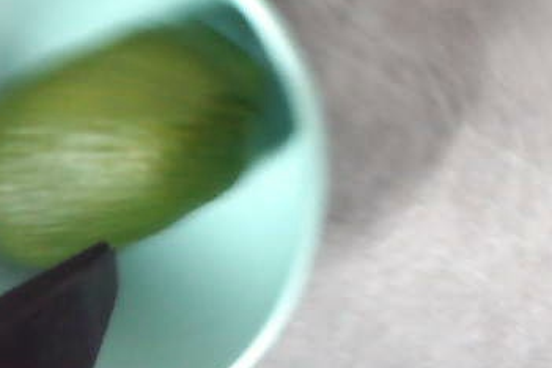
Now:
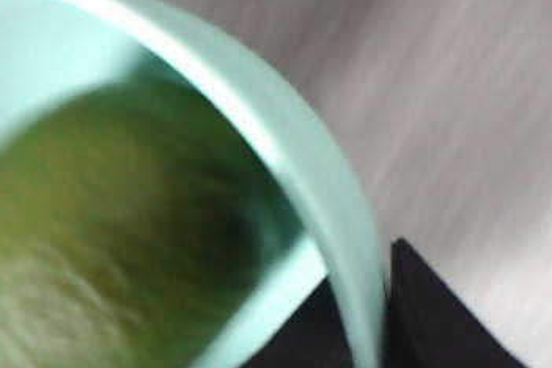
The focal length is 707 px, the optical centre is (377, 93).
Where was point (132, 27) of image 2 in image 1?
moved
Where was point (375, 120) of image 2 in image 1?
out of view
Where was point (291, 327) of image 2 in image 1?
on the gripper
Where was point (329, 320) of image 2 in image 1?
on the gripper
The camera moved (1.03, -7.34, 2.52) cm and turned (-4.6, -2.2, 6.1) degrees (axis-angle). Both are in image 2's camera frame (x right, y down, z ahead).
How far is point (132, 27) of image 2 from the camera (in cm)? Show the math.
In image 1: it moved, so can't triangulate
Depth by eye ≈ 9.3 cm
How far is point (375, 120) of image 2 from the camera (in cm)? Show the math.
In image 1: out of view, so can't triangulate
Depth by eye ≈ 15.9 cm
